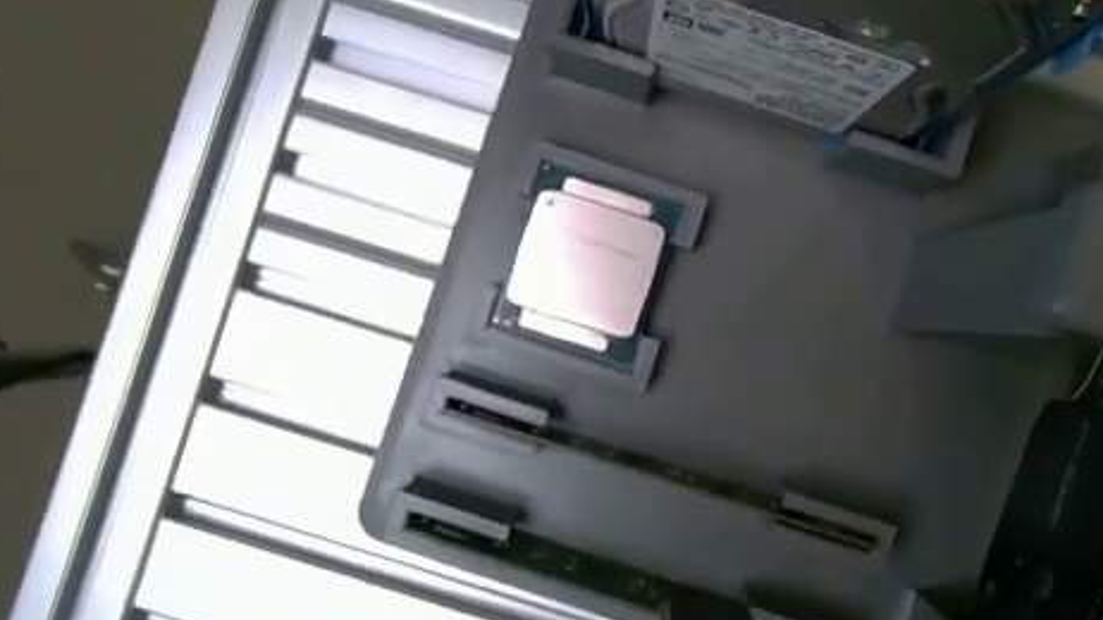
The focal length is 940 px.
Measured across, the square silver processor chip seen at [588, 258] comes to 41 mm.
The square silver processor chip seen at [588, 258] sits 291 mm from the camera.
